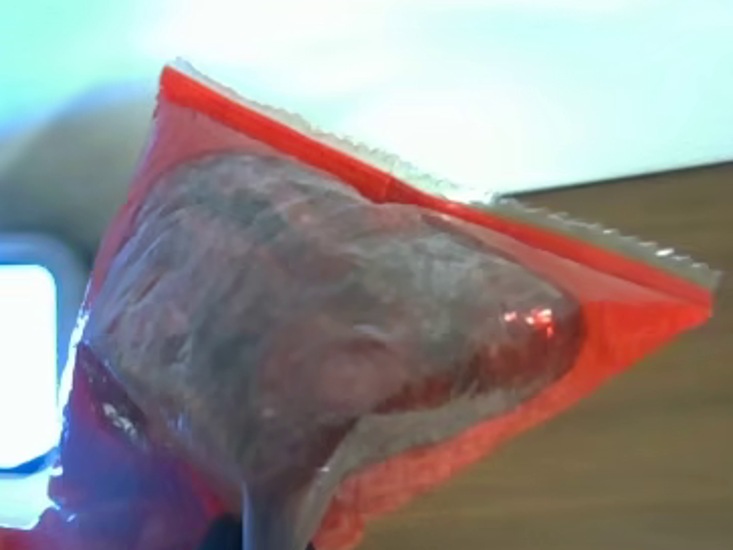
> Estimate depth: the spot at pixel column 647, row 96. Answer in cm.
The distance between the lens and the spot at pixel column 647, row 96 is 30.0 cm.
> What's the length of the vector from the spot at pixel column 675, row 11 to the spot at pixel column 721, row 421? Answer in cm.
distance from the spot at pixel column 675, row 11 to the spot at pixel column 721, row 421 is roughly 16.9 cm
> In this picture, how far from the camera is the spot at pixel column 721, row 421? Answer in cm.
From the viewpoint of this photo, the spot at pixel column 721, row 421 is 30.6 cm away.
